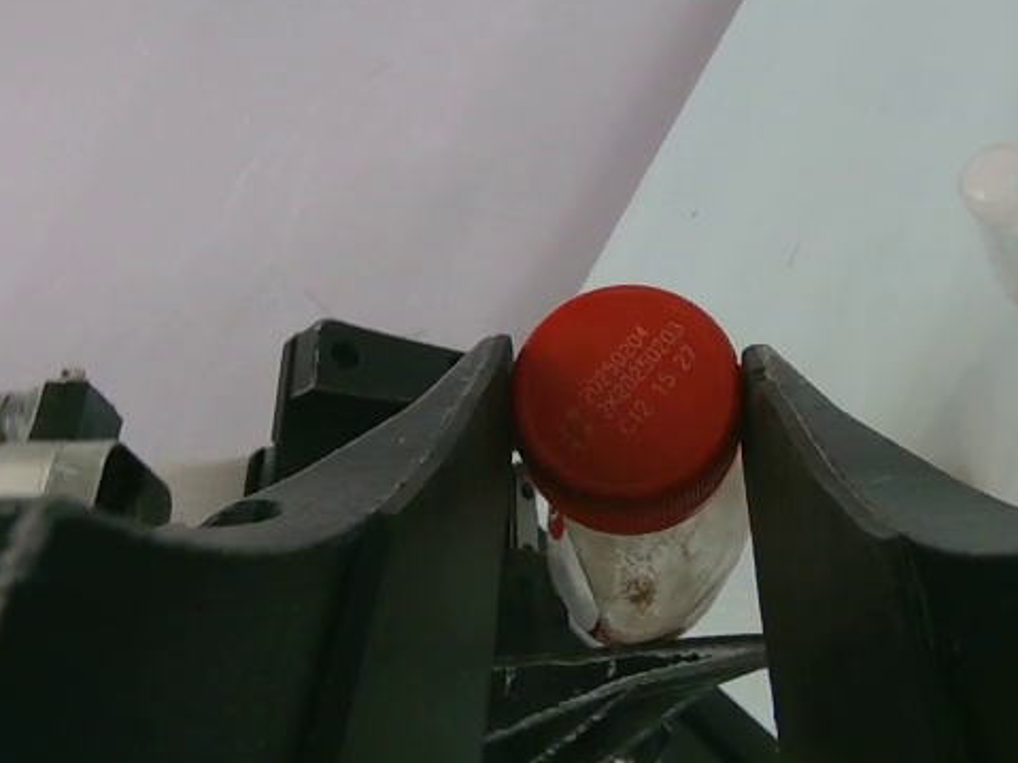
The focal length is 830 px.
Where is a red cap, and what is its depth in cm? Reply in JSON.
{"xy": [630, 375], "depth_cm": 13.4}
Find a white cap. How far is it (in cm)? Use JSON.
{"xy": [1006, 190], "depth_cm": 33.5}
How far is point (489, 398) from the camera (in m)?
0.12
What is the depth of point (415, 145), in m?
0.81
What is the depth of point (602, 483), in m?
0.13
